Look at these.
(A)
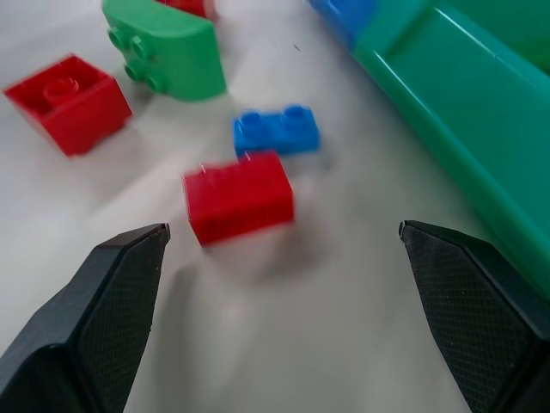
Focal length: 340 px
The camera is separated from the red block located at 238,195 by 10.4 centimeters.
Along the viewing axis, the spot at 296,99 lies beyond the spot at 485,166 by 6.9 centimeters.
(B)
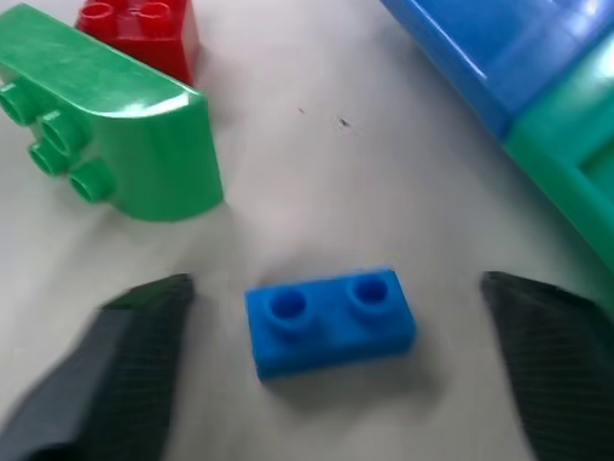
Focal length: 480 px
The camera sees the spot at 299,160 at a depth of 13.1 centimeters.
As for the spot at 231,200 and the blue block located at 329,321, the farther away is the spot at 231,200.
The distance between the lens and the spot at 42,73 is 10.7 centimeters.
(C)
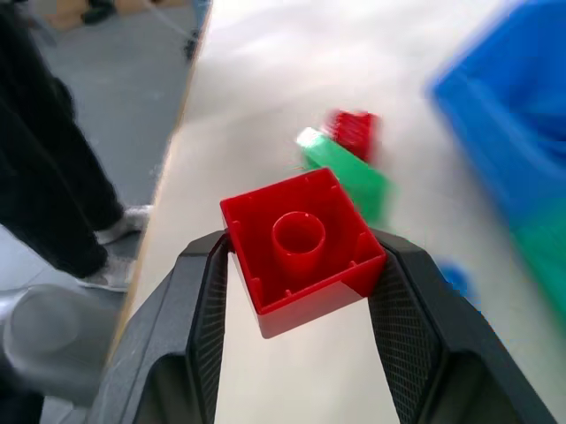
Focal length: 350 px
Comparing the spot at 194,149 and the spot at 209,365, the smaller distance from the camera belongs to the spot at 209,365.
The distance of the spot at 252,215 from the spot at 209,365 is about 4.1 centimeters.
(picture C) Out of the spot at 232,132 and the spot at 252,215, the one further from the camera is the spot at 232,132.
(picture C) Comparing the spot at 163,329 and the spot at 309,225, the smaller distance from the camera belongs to the spot at 163,329.
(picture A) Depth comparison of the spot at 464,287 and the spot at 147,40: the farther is the spot at 147,40.
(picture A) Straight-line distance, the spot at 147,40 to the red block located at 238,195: 8.3 centimeters.
